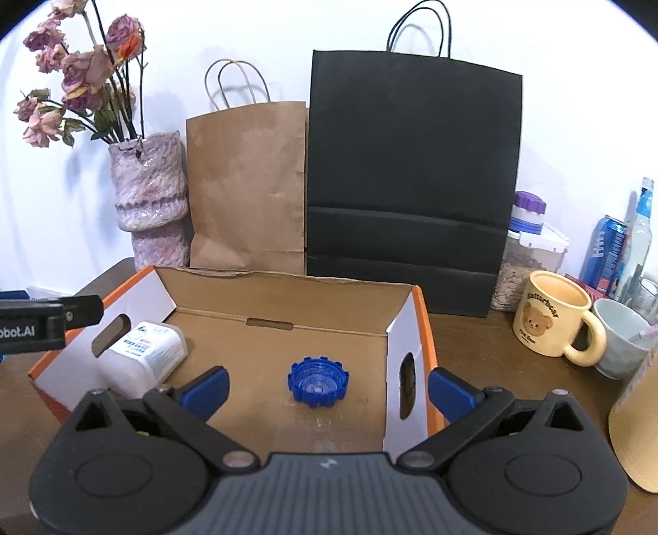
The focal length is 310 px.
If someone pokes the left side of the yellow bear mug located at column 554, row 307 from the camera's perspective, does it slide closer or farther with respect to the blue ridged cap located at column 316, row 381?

farther

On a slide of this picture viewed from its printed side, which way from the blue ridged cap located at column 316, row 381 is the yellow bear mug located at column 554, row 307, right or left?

right

